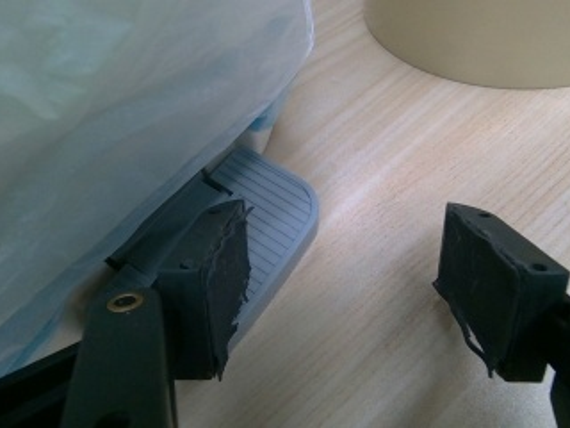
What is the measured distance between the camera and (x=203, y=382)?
10.7 cm

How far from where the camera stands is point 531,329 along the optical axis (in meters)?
0.063

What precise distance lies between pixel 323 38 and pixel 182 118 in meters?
0.128

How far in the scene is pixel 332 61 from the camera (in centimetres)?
17.1

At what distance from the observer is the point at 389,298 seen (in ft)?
0.358

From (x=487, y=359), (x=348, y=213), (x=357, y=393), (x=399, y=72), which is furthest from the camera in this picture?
(x=399, y=72)

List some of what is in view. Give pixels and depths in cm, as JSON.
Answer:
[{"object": "grey pedal", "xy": [269, 204], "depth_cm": 11.9}]

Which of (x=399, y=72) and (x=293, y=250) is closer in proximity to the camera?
(x=293, y=250)

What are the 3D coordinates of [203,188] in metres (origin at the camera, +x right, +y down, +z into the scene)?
(-0.025, -0.008, 0.122)

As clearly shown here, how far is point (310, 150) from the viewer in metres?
0.145

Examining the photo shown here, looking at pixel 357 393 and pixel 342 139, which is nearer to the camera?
pixel 357 393

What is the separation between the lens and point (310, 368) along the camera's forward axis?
0.103 m

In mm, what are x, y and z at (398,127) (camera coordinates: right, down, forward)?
(43, -33, 143)

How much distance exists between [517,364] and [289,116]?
119mm

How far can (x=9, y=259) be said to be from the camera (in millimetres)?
69

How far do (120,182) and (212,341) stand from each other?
35 millimetres

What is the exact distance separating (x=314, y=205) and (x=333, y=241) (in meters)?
0.013

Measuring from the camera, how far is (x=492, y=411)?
89 mm
